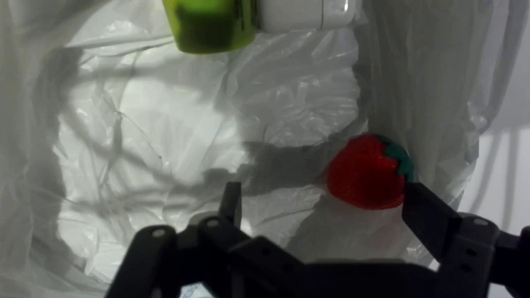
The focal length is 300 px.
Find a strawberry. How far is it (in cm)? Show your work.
Pixel: (370, 167)
Edges: (356, 206), (386, 137)
Size in the image = √((386 − 356)² + (206 − 137)²) = 75 px
Real size ≈ 4.4 cm
Distance from the camera = focal length × real size ÷ size in the image = 300 × 4.4 ÷ 75 = 17.6 cm
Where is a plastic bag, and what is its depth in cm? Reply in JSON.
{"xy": [142, 122], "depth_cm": 17.2}
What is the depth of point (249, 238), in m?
0.10
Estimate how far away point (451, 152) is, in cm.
15.1
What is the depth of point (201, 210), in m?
0.20
